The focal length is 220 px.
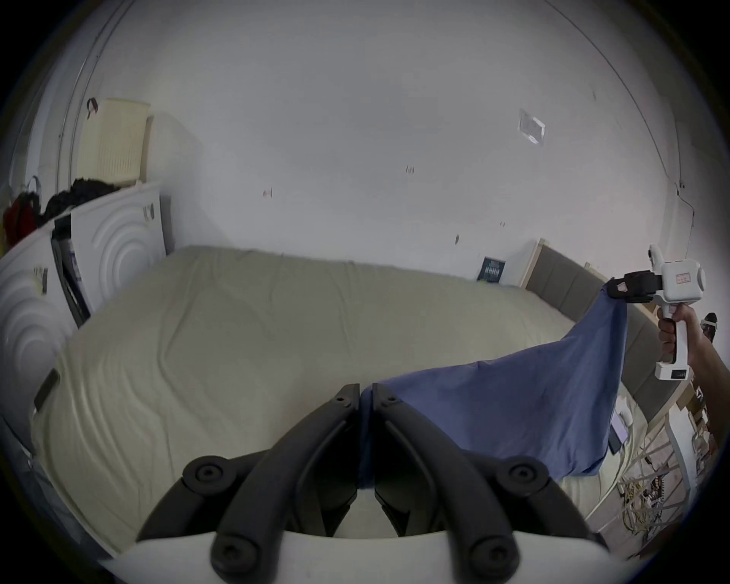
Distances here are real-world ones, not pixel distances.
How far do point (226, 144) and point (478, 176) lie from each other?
49.78 inches

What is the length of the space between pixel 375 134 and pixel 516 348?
40.42 inches

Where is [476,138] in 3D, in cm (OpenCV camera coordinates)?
(55.9, -77.6, 81.0)

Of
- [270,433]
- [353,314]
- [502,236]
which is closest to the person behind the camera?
[270,433]

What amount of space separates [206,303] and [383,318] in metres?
0.534

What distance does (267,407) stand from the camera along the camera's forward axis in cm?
32.7

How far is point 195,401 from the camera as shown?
28.4cm

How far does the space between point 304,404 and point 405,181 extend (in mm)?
965

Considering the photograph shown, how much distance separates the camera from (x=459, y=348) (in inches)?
22.25

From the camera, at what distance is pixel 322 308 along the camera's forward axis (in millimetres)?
624

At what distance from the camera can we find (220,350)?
15.92 inches

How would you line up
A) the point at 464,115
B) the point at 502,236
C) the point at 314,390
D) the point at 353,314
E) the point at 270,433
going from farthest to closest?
the point at 502,236 → the point at 464,115 → the point at 353,314 → the point at 314,390 → the point at 270,433

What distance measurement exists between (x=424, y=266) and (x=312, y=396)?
93.0cm

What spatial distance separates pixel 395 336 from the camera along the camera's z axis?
572 millimetres

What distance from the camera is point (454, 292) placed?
2.946ft

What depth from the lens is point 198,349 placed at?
0.385m

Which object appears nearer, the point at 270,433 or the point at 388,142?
the point at 270,433

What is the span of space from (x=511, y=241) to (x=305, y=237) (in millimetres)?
1180

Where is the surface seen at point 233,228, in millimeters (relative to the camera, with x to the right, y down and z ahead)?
(-671, -329, 940)

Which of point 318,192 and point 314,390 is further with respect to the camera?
point 318,192

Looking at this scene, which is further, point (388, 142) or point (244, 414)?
point (388, 142)

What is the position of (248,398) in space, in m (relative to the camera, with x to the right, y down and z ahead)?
(-0.215, 0.195, 0.330)

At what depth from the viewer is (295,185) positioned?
34.71 inches
